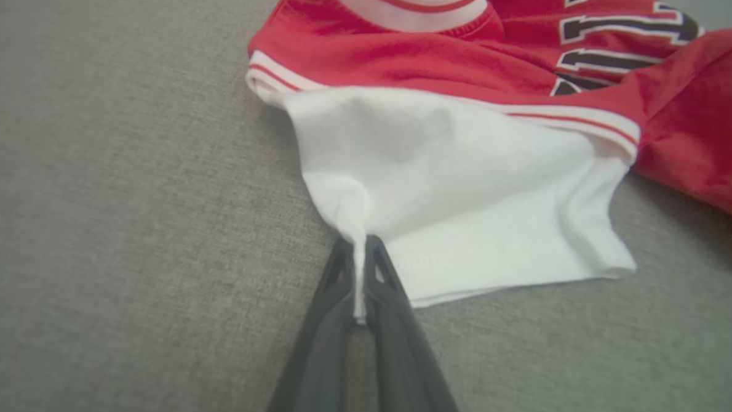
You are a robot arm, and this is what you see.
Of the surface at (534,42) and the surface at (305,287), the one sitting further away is the surface at (534,42).
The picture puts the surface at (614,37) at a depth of 5.8 in.
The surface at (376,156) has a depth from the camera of 4.1 in.
